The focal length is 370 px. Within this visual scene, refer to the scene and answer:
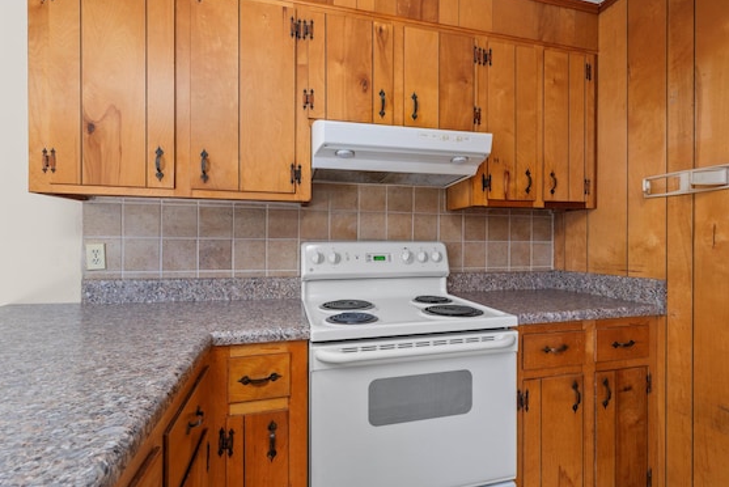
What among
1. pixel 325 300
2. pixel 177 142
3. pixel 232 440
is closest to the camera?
pixel 232 440

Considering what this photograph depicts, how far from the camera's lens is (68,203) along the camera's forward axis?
1669 mm

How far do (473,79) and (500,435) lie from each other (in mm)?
1588

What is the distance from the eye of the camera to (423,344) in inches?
50.7

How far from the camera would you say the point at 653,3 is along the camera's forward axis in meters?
1.65

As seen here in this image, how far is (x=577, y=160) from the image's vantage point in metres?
1.92

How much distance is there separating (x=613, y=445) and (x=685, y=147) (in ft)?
4.37

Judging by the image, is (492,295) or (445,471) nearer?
(445,471)

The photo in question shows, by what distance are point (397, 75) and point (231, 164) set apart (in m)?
0.84

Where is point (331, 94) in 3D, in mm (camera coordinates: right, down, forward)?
(-140, -651, 1608)

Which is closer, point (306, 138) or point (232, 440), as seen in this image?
point (232, 440)

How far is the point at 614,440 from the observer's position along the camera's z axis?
61.9 inches

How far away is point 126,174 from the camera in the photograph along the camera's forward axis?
145 centimetres

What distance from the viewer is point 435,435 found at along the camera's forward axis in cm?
134

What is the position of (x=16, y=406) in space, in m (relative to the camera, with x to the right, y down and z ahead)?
(-0.59, 0.28, 0.65)

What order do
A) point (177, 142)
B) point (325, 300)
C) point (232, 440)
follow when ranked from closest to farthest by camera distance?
point (232, 440) < point (177, 142) < point (325, 300)

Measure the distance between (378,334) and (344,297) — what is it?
21.0 inches

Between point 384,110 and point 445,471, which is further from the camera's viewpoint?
point 384,110

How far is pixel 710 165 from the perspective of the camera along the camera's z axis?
1421 mm

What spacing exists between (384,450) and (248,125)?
1367 mm

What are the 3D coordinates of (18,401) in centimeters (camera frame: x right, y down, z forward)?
(-61, 28, 67)

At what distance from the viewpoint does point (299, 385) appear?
49.9 inches

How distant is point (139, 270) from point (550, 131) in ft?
6.99
